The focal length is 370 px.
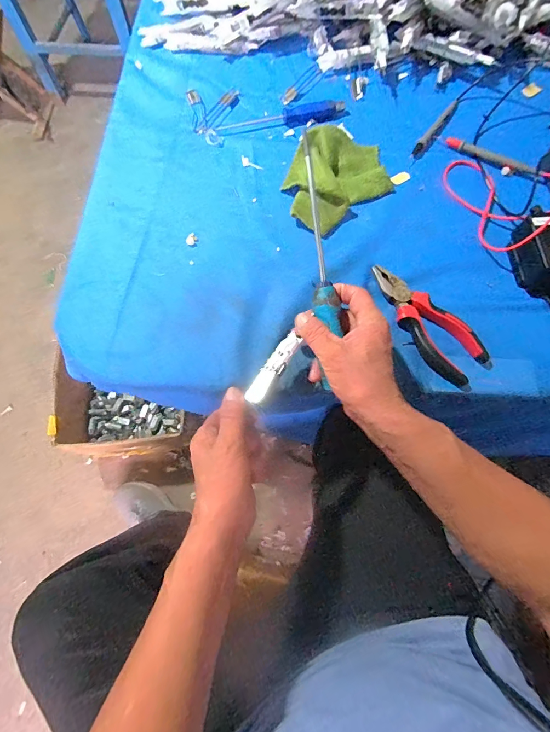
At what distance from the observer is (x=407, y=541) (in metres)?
0.48

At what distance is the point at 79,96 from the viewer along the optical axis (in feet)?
4.74

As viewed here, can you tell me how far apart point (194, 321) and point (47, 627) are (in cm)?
41.3

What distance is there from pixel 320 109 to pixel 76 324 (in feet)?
1.46

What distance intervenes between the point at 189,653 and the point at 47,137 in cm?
174.7

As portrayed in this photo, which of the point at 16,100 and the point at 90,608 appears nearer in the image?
the point at 90,608

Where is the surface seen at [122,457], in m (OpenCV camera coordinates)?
(-0.411, 0.246, 0.994)

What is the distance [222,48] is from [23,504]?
1113 millimetres

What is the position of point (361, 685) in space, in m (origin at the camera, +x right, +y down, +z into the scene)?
(0.079, 0.292, 0.336)

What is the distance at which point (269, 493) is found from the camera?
3.185ft

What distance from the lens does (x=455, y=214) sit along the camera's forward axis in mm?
459

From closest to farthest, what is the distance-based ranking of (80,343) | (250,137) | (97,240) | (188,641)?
(188,641) < (80,343) < (97,240) < (250,137)

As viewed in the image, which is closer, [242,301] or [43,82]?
[242,301]

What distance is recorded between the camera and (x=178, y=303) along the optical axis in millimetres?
437

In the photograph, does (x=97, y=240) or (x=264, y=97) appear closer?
(x=97, y=240)

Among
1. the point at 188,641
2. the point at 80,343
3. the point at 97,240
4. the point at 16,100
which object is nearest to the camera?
the point at 188,641

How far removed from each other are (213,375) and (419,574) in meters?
0.36

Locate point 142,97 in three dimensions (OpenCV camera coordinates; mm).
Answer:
(-195, -396, 544)

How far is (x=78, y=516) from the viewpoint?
3.133ft

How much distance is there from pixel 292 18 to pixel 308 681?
88.6 cm

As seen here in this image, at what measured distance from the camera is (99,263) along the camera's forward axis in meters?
0.45

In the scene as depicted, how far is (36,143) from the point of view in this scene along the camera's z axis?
54.44 inches

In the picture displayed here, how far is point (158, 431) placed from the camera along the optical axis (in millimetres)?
968
